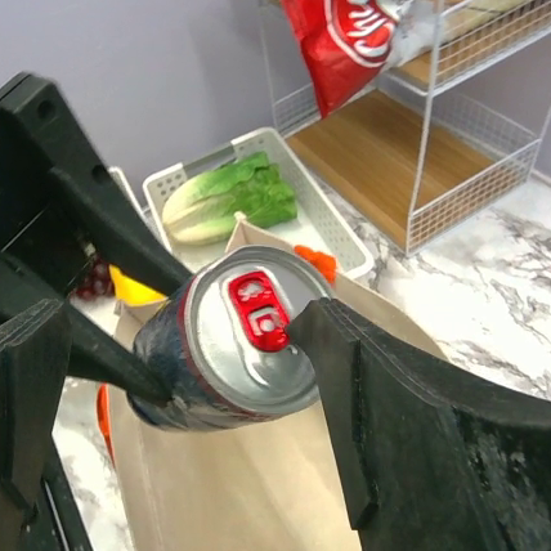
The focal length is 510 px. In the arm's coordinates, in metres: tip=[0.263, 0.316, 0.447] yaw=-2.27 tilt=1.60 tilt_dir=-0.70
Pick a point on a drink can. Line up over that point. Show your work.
Drink can: pixel (225, 358)
Going straight down, the gripper lands at: (190, 311)
Offset right in the image ≈ 0.008 m
Offset up in the image ≈ -0.013 m
Image right, in the arm's axes = (cos(yaw), sin(yaw)) = (cos(-2.27), sin(-2.27)) = (-0.644, -0.765)
Image up, in the arm's axes = (-sin(yaw), cos(yaw)) = (0.765, -0.644)
Move = offset right × image right + offset up × image up = 0.008 × (-0.644, -0.765) + (-0.013) × (0.765, -0.644) = (-0.015, 0.002) m
Goal = tip + move = (0.263, 0.316) + (-0.015, 0.002) = (0.248, 0.318) m
Distance to move = √((-0.015)² + 0.002²) = 0.015 m
Lined up already (within 0.02 m)? 0.015 < 0.02, so yes
